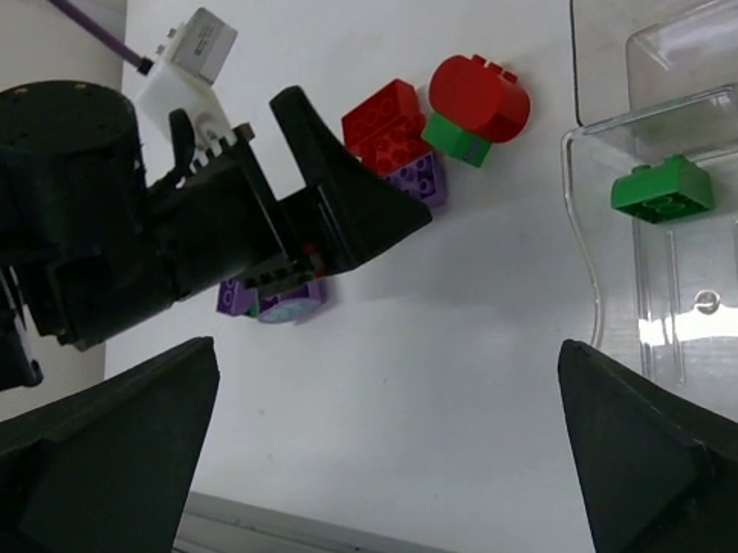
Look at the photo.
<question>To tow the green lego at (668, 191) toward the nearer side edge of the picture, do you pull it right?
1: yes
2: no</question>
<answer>1</answer>
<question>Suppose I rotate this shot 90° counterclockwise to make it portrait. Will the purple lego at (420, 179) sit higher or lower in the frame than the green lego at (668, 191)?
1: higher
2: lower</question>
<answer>2</answer>
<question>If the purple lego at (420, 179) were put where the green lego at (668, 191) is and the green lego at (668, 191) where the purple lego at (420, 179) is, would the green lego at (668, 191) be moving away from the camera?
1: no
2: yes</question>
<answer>2</answer>
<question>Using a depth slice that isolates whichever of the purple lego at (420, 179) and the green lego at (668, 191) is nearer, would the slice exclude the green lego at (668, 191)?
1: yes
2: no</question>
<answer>2</answer>
